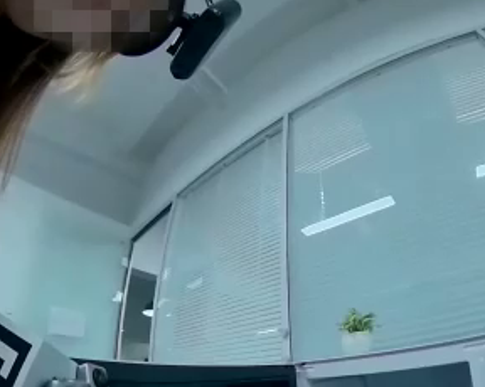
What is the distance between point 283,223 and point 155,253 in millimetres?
1491

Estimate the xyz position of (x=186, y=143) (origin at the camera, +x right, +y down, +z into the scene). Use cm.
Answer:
(-52.4, -46.3, 258.3)

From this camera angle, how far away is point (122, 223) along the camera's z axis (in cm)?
276.6

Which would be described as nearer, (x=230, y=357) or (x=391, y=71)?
(x=230, y=357)

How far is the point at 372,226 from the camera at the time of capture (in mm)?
727

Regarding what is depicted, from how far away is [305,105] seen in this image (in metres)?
1.424

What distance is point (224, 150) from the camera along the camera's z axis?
1.819m

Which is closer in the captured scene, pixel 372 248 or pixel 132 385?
pixel 132 385

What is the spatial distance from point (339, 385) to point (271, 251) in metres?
0.635

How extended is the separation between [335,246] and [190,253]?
38.85 inches

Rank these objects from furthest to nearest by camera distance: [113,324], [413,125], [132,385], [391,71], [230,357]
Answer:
[113,324], [391,71], [230,357], [413,125], [132,385]

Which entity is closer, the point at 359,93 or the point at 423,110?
the point at 423,110

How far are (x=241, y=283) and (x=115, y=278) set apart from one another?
5.964 ft

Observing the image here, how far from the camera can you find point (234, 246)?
123.4 centimetres

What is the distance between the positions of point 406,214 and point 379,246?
0.131 meters

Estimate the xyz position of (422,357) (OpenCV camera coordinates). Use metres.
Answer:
(0.228, 0.210, 0.228)

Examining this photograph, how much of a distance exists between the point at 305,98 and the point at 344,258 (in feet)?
3.317

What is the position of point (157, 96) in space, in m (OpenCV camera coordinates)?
(-0.821, -0.923, 2.620)

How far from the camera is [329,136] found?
3.724 ft

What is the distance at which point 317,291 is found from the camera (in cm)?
75.4

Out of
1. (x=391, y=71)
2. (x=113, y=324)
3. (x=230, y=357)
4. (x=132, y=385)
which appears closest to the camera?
(x=132, y=385)

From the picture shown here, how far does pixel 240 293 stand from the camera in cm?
104.2

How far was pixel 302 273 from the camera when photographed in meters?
0.840
